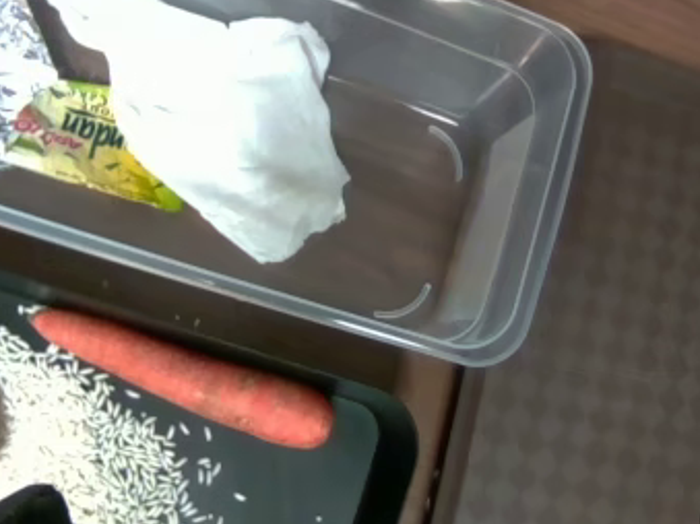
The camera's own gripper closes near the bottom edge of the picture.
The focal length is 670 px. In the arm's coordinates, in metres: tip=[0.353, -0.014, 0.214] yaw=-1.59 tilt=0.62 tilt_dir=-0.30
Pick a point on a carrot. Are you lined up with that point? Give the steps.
Carrot: pixel (259, 403)
Where the gripper would land if lowered vertically: (296, 417)
Gap right in the picture ≈ -0.016 m
Gap up in the picture ≈ 0.006 m
Picture right, in the arm's axes = (cos(yaw), sin(yaw)) = (cos(-1.59), sin(-1.59)) = (-0.019, -1.000)
Picture up, in the arm's axes = (-sin(yaw), cos(yaw)) = (1.000, -0.019)
Move = gap right × picture right + gap up × picture up = -0.016 × (-0.019, -1.000) + 0.006 × (1.000, -0.019) = (0.006, 0.016) m
Goal = tip + move = (0.353, -0.014) + (0.006, 0.016) = (0.359, 0.002) m
Length of the move = √(0.006² + 0.016²) = 0.017 m
Lined up (within 0.02 m)? 0.017 < 0.02, so yes
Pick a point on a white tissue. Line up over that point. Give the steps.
White tissue: pixel (217, 106)
Where the gripper would land if lowered vertically: (296, 417)
Gap right in the picture ≈ -0.039 m
Gap up in the picture ≈ 0.132 m
Picture right, in the arm's axes = (cos(yaw), sin(yaw)) = (cos(-1.59), sin(-1.59)) = (-0.019, -1.000)
Picture up, in the arm's axes = (-sin(yaw), cos(yaw)) = (1.000, -0.019)
Move = gap right × picture right + gap up × picture up = -0.039 × (-0.019, -1.000) + 0.132 × (1.000, -0.019) = (0.133, 0.036) m
Goal = tip + move = (0.353, -0.014) + (0.133, 0.036) = (0.486, 0.022) m
Length of the move = √(0.133² + 0.036²) = 0.138 m
Lined up already (within 0.02 m)? 0.138 ≥ 0.02, so no
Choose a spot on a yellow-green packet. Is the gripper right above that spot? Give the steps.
Yellow-green packet: pixel (67, 145)
Where the gripper would land if lowered vertically: (296, 417)
Gap right in the picture ≈ -0.103 m
Gap up in the picture ≈ 0.115 m
Picture right, in the arm's axes = (cos(yaw), sin(yaw)) = (cos(-1.59), sin(-1.59)) = (-0.019, -1.000)
Picture up, in the arm's axes = (-sin(yaw), cos(yaw)) = (1.000, -0.019)
Move = gap right × picture right + gap up × picture up = -0.103 × (-0.019, -1.000) + 0.115 × (1.000, -0.019) = (0.117, 0.101) m
Goal = tip + move = (0.353, -0.014) + (0.117, 0.101) = (0.470, 0.087) m
Length of the move = √(0.117² + 0.101²) = 0.155 m
Lined up (within 0.02 m)? 0.155 ≥ 0.02, so no
